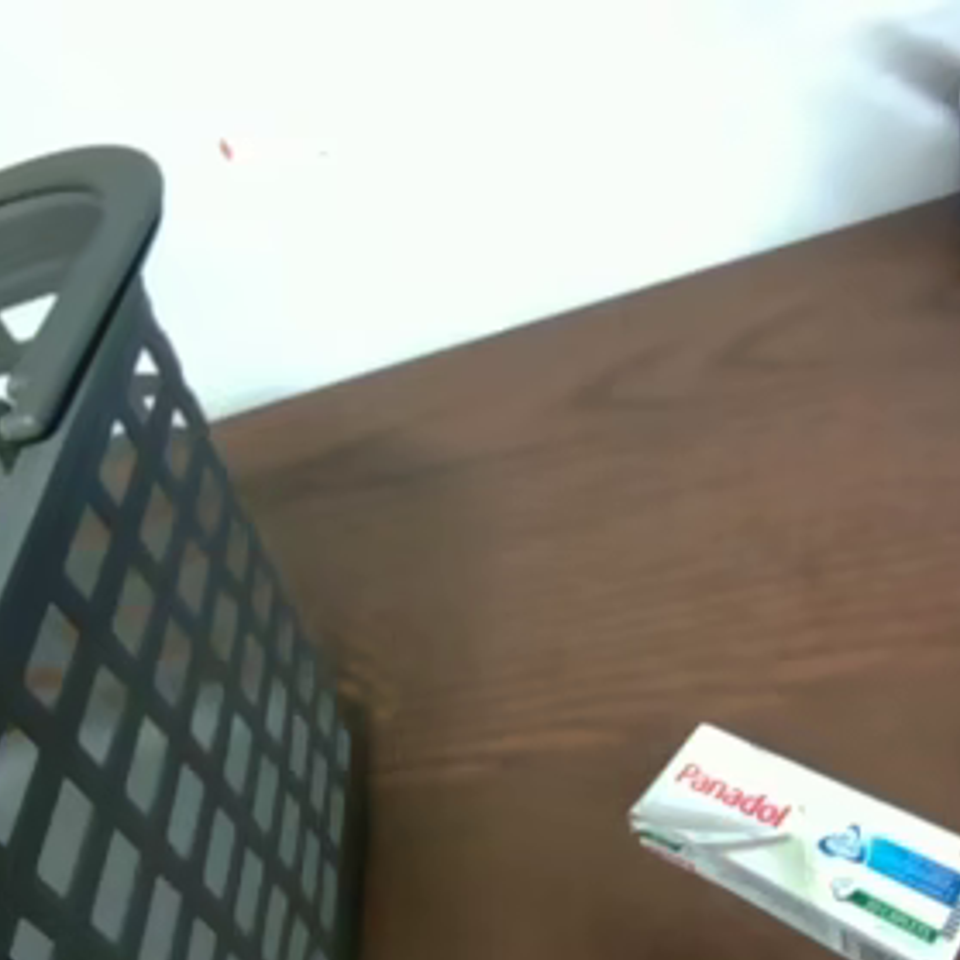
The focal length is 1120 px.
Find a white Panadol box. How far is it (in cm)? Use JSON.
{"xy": [803, 844], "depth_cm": 39.4}
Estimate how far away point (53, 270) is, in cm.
36.2
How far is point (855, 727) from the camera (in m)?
0.45
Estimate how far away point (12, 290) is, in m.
0.37
